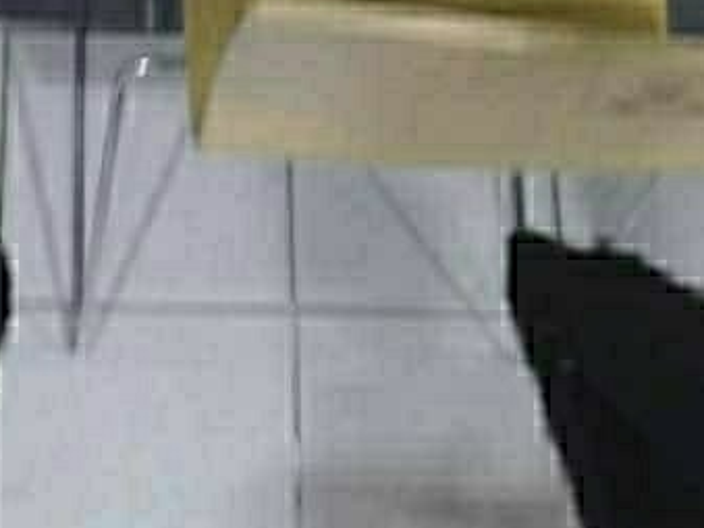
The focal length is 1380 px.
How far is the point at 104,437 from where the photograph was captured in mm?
1208

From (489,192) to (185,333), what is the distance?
13.09 inches

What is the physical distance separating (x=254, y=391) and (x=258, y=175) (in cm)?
21.0

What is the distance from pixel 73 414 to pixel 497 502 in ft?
1.293

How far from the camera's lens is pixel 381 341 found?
1291 millimetres

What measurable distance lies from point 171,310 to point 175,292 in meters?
0.018

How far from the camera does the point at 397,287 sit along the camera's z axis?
51.52 inches

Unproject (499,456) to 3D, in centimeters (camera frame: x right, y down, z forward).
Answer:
(13.6, 17.8, 129.3)

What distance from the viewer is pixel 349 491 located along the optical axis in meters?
1.250

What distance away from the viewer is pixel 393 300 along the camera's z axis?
1.304 meters

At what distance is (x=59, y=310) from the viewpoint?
122.5cm

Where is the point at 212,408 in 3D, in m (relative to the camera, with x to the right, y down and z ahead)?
(-0.125, 0.130, 1.237)

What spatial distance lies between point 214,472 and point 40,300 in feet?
0.718

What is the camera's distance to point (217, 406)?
1.239 metres

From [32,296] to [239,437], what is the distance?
0.225 m

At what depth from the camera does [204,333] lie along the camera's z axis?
49.28 inches

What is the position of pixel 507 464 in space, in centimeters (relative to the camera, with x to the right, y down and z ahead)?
(14.4, 18.6, 129.2)

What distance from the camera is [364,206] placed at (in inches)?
51.98
